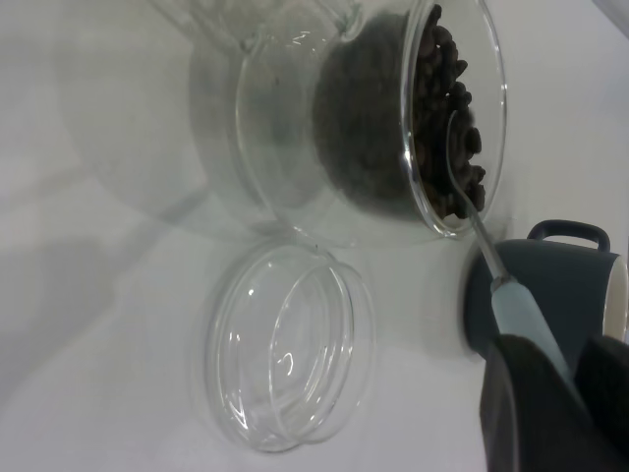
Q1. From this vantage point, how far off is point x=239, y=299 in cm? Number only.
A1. 24.3

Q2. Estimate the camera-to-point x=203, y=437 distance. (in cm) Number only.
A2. 23.2

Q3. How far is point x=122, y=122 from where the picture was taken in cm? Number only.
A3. 19.6

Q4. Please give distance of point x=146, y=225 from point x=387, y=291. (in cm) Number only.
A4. 16.5

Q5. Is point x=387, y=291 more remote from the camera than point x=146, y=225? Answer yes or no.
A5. yes

